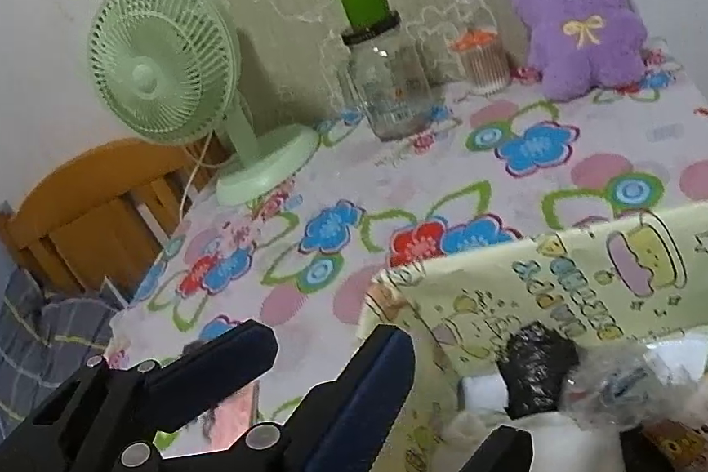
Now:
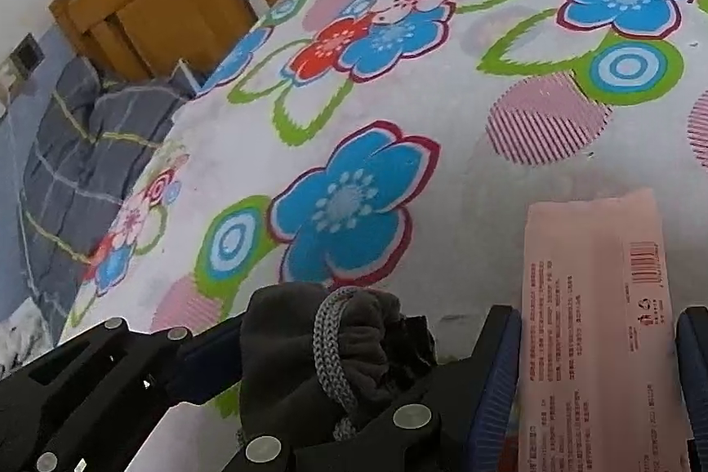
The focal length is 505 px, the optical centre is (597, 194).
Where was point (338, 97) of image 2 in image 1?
[202, 304]
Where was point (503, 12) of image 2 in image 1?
[276, 247]
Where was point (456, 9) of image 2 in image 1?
[256, 247]
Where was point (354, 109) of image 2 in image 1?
[209, 310]
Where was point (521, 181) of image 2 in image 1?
hidden
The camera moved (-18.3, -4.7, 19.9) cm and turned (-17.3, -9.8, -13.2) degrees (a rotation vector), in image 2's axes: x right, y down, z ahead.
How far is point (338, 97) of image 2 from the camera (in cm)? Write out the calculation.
Match in image 1: (202, 304)
Lens distortion: too large to triangulate
Depth ≈ 24.2 cm
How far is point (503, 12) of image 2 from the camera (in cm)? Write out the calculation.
Match in image 1: (276, 247)
Lens distortion: too large to triangulate
Depth ≈ 26.7 cm
